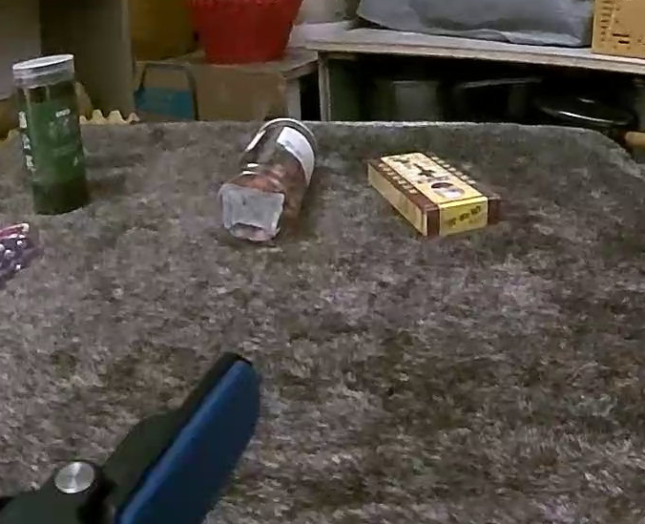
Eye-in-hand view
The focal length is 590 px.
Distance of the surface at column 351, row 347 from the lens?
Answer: 292 mm.
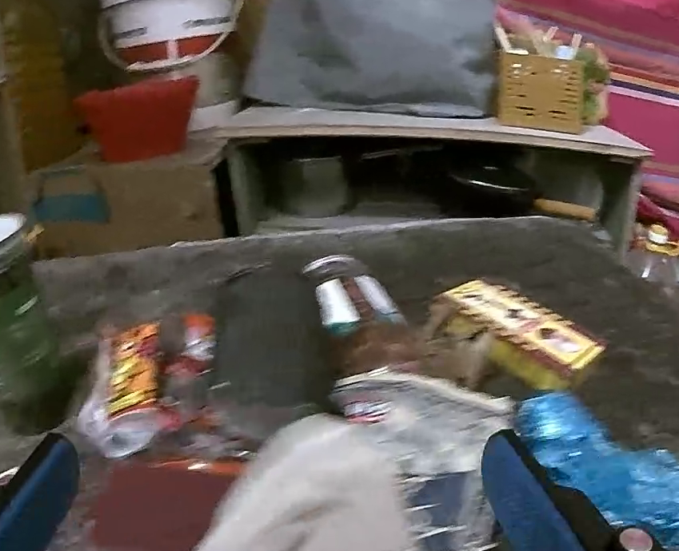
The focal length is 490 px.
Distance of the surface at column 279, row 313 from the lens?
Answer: 219 mm.
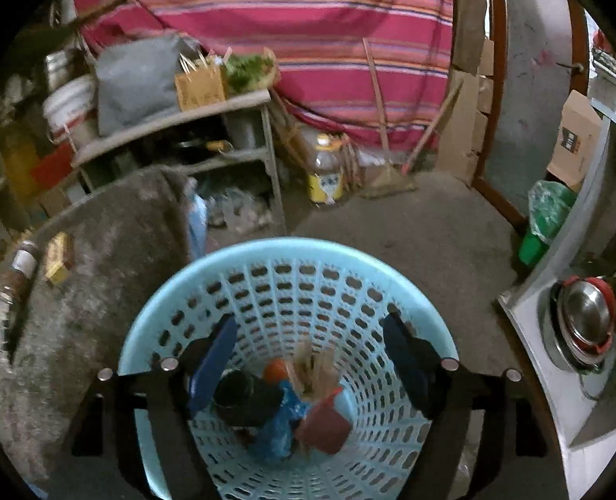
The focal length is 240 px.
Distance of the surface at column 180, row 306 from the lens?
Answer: 188 mm.
